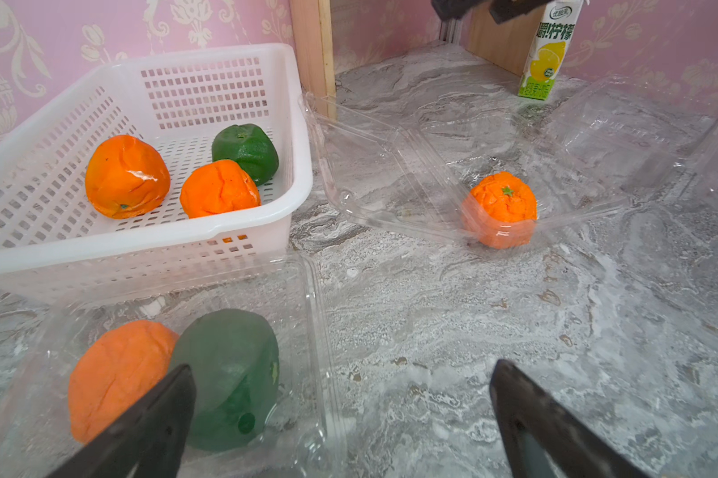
Query: How far forward must the end effector still travel before its fingertips draw level with the green fruit at pixel (x=228, y=373)?
a) 17.9 cm
b) 9.1 cm
c) 4.6 cm
Result: c
Query: can u tell if the green fruit at pixel (x=228, y=373) is left or right of gripper
a) right
b) left
Result: b
